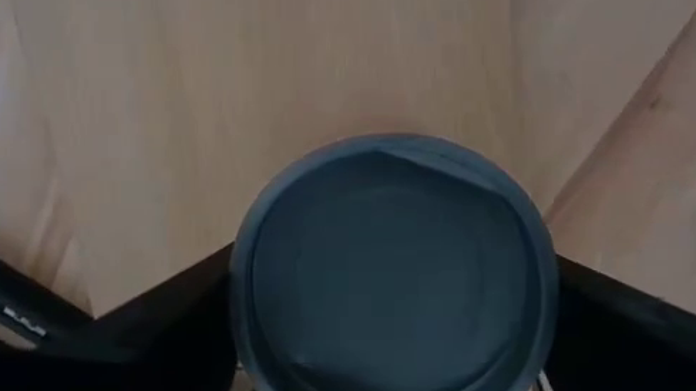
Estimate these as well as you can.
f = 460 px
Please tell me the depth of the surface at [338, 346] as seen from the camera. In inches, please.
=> 4 in
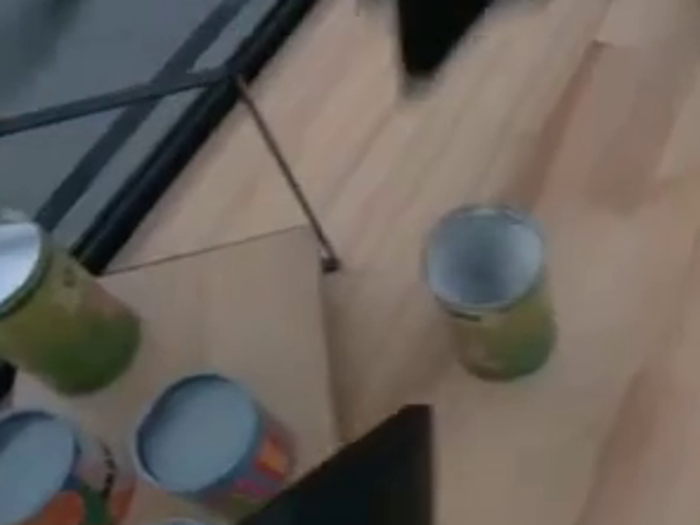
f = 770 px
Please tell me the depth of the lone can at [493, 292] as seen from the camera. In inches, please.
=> 16 in
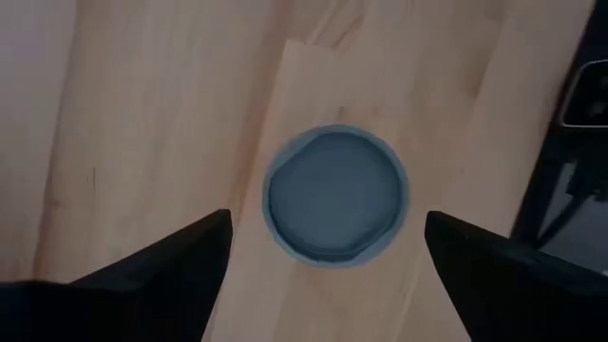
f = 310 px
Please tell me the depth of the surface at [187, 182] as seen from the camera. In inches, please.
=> 9 in
